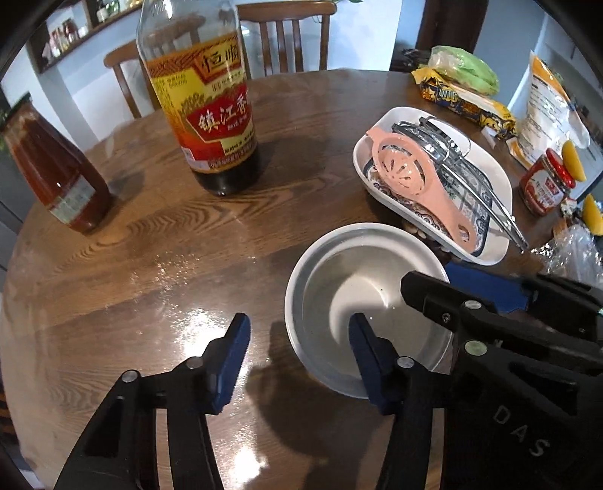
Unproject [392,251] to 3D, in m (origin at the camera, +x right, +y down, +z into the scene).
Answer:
(0.050, -0.003, 0.119)

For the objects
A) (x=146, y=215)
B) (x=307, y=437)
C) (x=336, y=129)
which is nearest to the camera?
(x=307, y=437)

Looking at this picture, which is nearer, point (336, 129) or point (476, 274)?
point (476, 274)

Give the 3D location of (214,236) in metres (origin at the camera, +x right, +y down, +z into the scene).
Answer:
(-0.071, -0.018, 0.183)

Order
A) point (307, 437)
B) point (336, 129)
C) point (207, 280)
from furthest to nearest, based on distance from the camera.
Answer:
point (336, 129) → point (207, 280) → point (307, 437)

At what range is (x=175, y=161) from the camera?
223mm

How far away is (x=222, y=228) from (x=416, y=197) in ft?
0.500

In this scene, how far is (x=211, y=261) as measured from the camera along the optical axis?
17.5 centimetres

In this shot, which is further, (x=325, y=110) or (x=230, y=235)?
(x=325, y=110)

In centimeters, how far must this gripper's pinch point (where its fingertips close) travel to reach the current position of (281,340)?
3.3

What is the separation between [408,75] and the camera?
342 millimetres

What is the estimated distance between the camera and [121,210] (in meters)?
0.198

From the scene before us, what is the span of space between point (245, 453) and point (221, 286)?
0.128 m

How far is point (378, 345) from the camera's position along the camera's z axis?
0.083 metres

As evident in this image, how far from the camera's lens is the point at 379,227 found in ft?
0.376

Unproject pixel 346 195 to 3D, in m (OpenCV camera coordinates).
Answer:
(0.042, -0.056, 0.200)

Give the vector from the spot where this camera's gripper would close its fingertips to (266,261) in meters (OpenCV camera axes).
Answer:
(-0.025, -0.032, 0.044)

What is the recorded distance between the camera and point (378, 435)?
0.122 meters

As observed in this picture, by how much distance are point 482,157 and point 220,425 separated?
332mm

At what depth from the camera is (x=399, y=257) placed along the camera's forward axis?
12.0cm

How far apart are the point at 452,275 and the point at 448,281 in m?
0.021

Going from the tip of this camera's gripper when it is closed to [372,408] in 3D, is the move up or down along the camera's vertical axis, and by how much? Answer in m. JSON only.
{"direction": "down", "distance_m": 0.069}

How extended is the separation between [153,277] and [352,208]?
181 mm

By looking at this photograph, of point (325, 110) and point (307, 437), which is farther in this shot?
point (325, 110)

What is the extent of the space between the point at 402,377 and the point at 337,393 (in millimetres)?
87

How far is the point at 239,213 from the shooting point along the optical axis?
19.2 centimetres

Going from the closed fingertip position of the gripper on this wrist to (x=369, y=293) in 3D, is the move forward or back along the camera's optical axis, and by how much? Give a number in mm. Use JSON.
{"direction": "forward", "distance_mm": 25}
